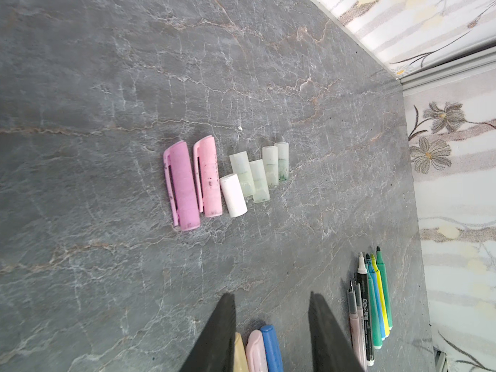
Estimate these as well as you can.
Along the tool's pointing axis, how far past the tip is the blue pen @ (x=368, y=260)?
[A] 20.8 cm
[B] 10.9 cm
A

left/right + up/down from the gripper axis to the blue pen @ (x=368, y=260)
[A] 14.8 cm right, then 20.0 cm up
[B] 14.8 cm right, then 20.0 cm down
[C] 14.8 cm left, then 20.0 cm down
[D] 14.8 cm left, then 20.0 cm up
B

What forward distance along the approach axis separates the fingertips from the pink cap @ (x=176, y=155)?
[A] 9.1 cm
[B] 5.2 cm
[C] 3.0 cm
A

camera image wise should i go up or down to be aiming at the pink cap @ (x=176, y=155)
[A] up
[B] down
A

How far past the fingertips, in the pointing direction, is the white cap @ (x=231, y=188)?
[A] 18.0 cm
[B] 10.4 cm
B

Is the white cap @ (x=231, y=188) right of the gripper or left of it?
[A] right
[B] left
B

